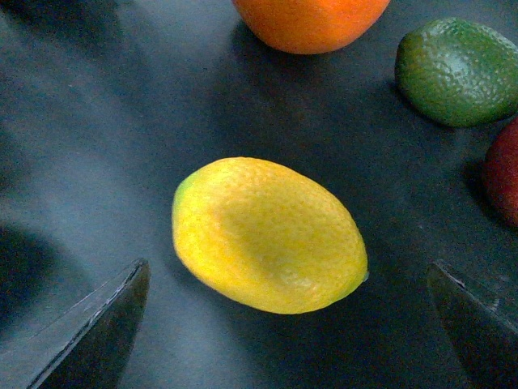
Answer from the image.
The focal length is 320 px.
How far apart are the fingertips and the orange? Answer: 13.5 cm
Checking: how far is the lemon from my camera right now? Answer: 11.3 cm
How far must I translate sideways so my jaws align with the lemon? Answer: 0.5 cm left
